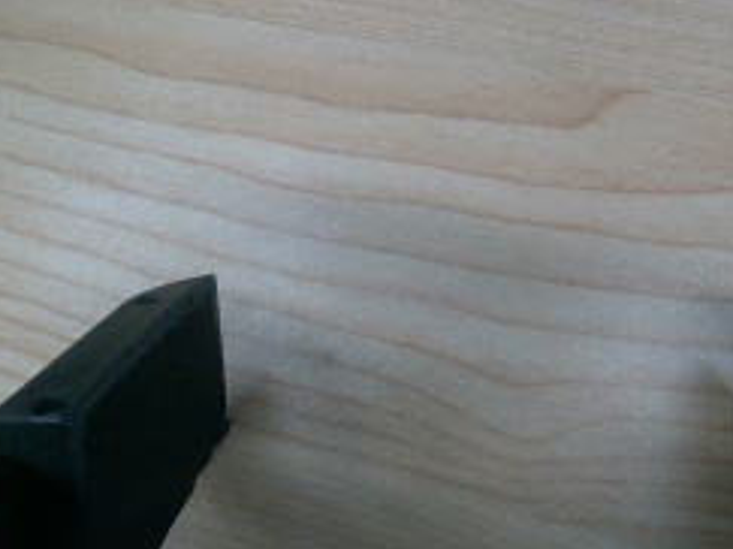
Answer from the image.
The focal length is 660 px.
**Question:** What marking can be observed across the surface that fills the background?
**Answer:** The surface bears gently curving wood grain lines in a darker brown tone.

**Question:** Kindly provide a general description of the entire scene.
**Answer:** The photograph shows a close view of a light-coloured wooden surface with no separate objects resting on it. A dark, angular part, which appears to be a finger of the gripper, extends into the lower left corner. The image is somewhat blurry, and soft shadows fall across the lower portion of the surface.

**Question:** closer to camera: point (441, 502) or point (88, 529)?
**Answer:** point (88, 529)

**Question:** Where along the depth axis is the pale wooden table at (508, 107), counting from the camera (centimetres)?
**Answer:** 12.9

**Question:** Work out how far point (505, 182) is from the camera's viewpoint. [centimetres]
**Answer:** 12.0

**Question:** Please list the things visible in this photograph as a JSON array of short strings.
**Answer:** ["wooden surface", "black gripper finger"]

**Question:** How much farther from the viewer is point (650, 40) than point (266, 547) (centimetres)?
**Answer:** 4.1

